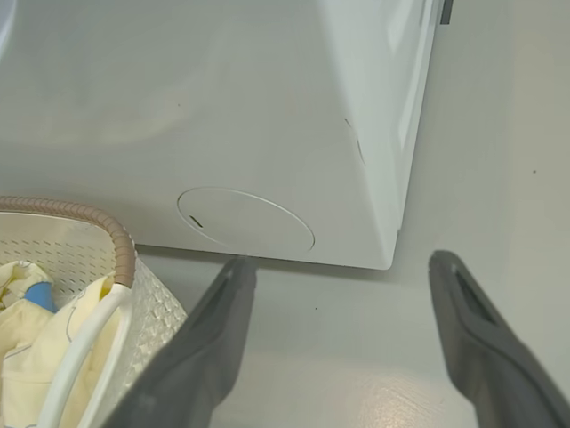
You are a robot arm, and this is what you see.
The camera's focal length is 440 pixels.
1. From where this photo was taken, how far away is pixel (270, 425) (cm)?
34 cm.
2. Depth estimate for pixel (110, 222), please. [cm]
30 cm.
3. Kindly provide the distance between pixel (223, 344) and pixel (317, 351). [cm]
29 cm.
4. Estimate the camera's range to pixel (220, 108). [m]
0.23 m.
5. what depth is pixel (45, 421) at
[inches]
9 in.
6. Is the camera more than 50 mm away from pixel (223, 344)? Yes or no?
Yes.
